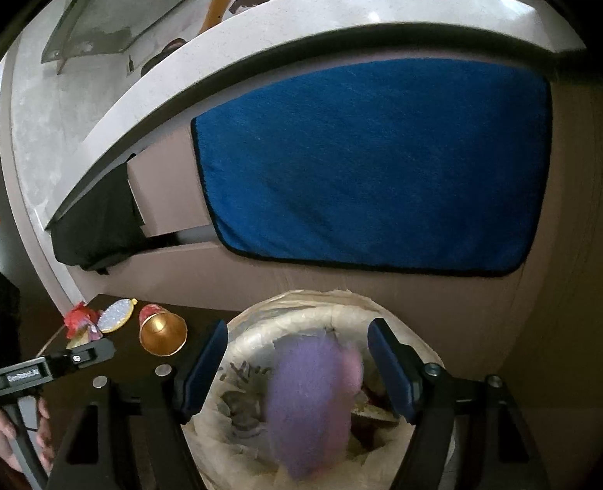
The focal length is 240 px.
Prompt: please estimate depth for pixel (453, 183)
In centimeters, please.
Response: 17.4 centimeters.

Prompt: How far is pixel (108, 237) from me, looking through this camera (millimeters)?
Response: 339 millimeters.

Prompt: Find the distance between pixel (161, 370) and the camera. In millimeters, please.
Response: 67 millimeters.

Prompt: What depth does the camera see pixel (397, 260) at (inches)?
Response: 8.9 inches.

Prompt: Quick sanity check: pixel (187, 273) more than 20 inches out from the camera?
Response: No.

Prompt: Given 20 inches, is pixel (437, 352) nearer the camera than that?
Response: Yes.

